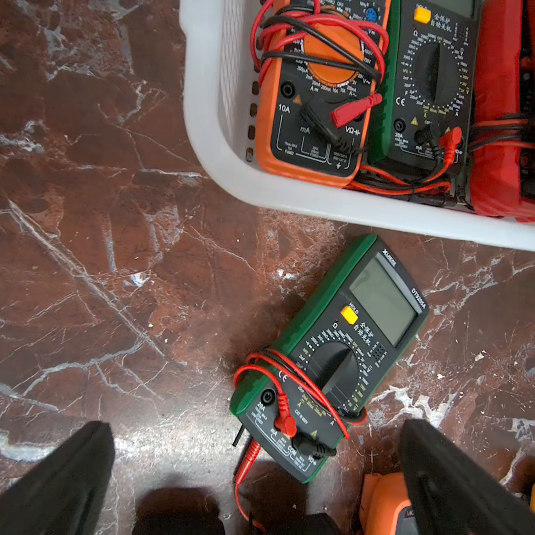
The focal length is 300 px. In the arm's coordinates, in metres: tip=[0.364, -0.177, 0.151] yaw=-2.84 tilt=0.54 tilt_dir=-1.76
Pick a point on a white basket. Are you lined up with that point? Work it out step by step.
White basket: at (214, 21)
Spot straight below the gripper: (205, 336)
Error right in the image ≈ -0.009 m (measured parallel to the ground, though from here the point appears right of the landing spot)
Error up in the image ≈ 0.144 m
Image right, in the arm's axes = (cos(yaw), sin(yaw)) = (cos(-2.84), sin(-2.84)) = (-0.955, -0.297)
Image up, in the arm's axes = (-sin(yaw), cos(yaw)) = (0.297, -0.955)
Move = error right * image right + error up * image up = -0.009 * (-0.955, -0.297) + 0.144 * (0.297, -0.955) = (0.051, -0.135) m
Target = tip + move = (0.364, -0.177) + (0.051, -0.135) = (0.415, -0.312) m
Length of the move = sqrt(0.051^2 + (-0.135)^2) = 0.144 m
Lined up (within 0.02 m)? 0.144 >= 0.02, so no
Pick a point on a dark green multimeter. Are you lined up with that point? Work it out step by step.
Dark green multimeter: at (351, 333)
Spot straight below the gripper: (205, 336)
Error right in the image ≈ 0.104 m
Error up in the image ≈ 0.004 m
Image right, in the arm's axes = (cos(yaw), sin(yaw)) = (cos(-2.84), sin(-2.84)) = (-0.955, -0.297)
Image up, in the arm's axes = (-sin(yaw), cos(yaw)) = (0.297, -0.955)
Move = error right * image right + error up * image up = 0.104 * (-0.955, -0.297) + 0.004 * (0.297, -0.955) = (-0.098, -0.035) m
Target = tip + move = (0.364, -0.177) + (-0.098, -0.035) = (0.266, -0.212) m
Length of the move = sqrt((-0.098)^2 + (-0.035)^2) = 0.104 m
Lined up (within 0.02 m)? 0.104 >= 0.02, so no
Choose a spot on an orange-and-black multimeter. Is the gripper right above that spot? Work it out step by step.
Orange-and-black multimeter: at (321, 67)
Spot straight below the gripper: (205, 336)
Error right in the image ≈ 0.069 m
Error up in the image ≈ 0.172 m
Image right, in the arm's axes = (cos(yaw), sin(yaw)) = (cos(-2.84), sin(-2.84)) = (-0.955, -0.297)
Image up, in the arm's axes = (-sin(yaw), cos(yaw)) = (0.297, -0.955)
Move = error right * image right + error up * image up = 0.069 * (-0.955, -0.297) + 0.172 * (0.297, -0.955) = (-0.015, -0.185) m
Target = tip + move = (0.364, -0.177) + (-0.015, -0.185) = (0.349, -0.362) m
Length of the move = sqrt((-0.015)^2 + (-0.185)^2) = 0.186 m
Lined up (within 0.02 m)? 0.186 >= 0.02, so no
